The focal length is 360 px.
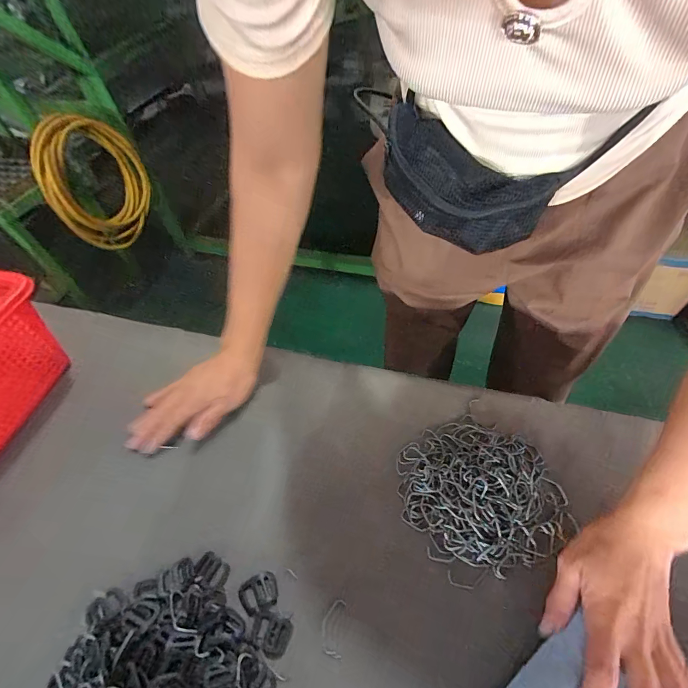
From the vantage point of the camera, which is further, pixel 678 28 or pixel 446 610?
pixel 446 610

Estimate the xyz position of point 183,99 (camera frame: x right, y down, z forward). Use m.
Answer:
(-0.617, -0.936, 1.504)

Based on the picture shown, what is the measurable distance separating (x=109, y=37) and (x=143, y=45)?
0.142m

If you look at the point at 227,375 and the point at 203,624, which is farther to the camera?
the point at 227,375

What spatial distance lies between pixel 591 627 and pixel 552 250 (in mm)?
395

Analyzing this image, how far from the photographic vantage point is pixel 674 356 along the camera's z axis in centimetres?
114.7

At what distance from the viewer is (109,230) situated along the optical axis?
145.8 centimetres

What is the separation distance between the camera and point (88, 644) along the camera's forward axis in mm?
293

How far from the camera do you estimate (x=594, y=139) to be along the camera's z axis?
0.320m

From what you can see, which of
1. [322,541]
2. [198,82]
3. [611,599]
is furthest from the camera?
[198,82]

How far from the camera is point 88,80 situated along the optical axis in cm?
125.1

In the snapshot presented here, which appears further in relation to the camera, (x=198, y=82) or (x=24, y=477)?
(x=198, y=82)

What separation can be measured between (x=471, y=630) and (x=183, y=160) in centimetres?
177.5

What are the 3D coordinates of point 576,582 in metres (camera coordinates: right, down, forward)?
(0.183, 0.188, 0.268)

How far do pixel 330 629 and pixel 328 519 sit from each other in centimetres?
8.9

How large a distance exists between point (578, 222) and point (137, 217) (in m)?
1.472

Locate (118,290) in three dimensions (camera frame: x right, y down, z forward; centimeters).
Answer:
(-84.4, -19.4, 141.7)

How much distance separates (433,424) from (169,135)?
5.234 feet

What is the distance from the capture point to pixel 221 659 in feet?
0.890

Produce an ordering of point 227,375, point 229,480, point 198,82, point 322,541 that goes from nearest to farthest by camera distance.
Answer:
point 322,541 → point 229,480 → point 227,375 → point 198,82

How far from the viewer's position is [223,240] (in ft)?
5.773

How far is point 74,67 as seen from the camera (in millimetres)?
1214

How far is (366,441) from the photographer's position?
1.298ft
